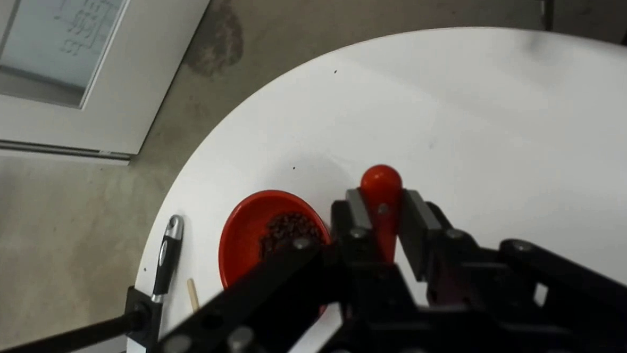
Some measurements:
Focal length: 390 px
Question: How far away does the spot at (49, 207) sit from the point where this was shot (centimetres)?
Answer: roughly 224.0 centimetres

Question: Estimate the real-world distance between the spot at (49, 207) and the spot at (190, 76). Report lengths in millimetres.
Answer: roughly 1298 millimetres

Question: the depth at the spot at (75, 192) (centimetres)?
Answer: roughly 211.2 centimetres

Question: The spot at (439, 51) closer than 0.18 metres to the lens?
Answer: no

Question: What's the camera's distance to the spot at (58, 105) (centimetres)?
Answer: roughly 147.9 centimetres

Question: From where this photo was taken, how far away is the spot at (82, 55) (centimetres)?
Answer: roughly 147.4 centimetres

